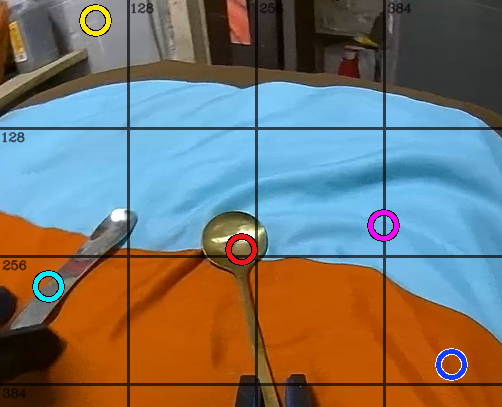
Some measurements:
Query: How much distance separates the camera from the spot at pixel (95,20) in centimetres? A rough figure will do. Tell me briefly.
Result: 66 cm.
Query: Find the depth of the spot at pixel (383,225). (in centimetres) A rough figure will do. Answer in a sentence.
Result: Its depth is about 16 cm.
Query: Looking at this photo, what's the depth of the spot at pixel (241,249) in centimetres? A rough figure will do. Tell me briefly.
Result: Depth: 16 cm.
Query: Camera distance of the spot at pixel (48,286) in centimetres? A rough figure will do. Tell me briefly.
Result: 16 cm.
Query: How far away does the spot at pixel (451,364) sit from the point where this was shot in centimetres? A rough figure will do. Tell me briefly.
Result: 11 cm or so.
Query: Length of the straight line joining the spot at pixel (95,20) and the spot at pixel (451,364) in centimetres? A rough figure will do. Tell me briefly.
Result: Somewhere around 80 cm.
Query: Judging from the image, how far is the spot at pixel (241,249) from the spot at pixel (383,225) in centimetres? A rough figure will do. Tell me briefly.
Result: Somewhere around 6 cm.
